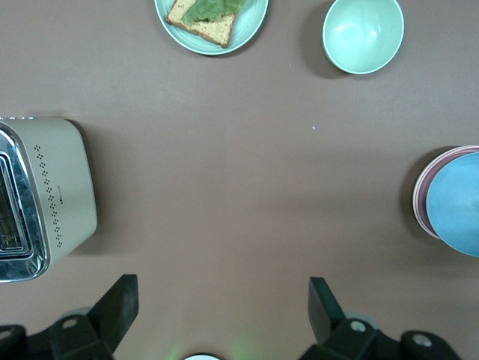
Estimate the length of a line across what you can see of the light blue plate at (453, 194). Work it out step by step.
Actual size ≈ 17.6 cm
Opposite edges: (452, 160), (452, 247)
Size in the image = 247 - 160 = 87 px
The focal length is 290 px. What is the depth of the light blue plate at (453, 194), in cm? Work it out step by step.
Depth = focal length × actual size / size in the image = 290 × 17.6 / 87 = 58.7 cm
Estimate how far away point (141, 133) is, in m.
0.574
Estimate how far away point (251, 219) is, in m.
0.613
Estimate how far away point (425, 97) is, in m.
0.555
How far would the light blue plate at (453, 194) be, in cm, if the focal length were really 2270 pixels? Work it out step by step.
Depth = focal length × actual size / size in the image = 2270 × 17.6 / 87 = 459.2 cm
